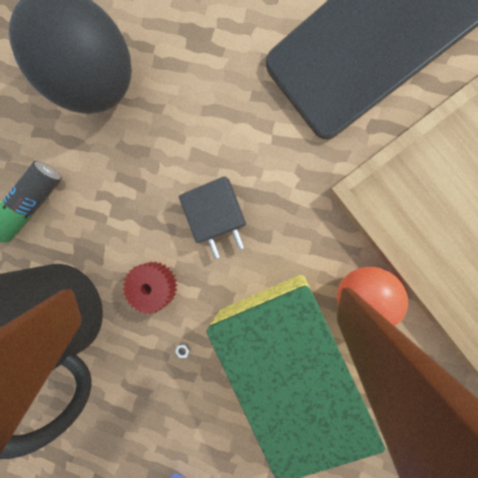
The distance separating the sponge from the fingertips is 4.0 inches.
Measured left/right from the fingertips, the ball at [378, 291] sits 3.6 inches to the right.
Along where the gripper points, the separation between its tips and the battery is 4.7 inches.
